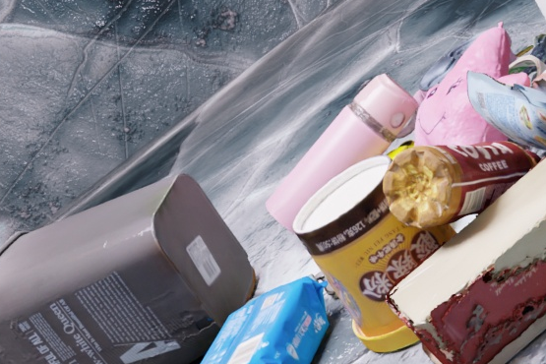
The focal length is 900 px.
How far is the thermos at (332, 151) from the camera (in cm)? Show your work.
Edge pixels: (404, 89), (275, 219)
True span parallel to the image plane ≈ 20.4 cm
Span in the image = √((404 − 275)² + (219 − 89)²) = 183 px
Distance from the camera = focal length × true span / span in the image = 900 × 20.4 / 183 = 100.3 cm
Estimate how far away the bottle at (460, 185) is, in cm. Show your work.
Edge pixels: (386, 171), (536, 163)
True span parallel to the image plane ≈ 11.4 cm
Span in the image = √((536 − 386)² + (171 − 163)²) = 150 px
Distance from the camera = focal length × true span / span in the image = 900 × 11.4 / 150 = 68.4 cm
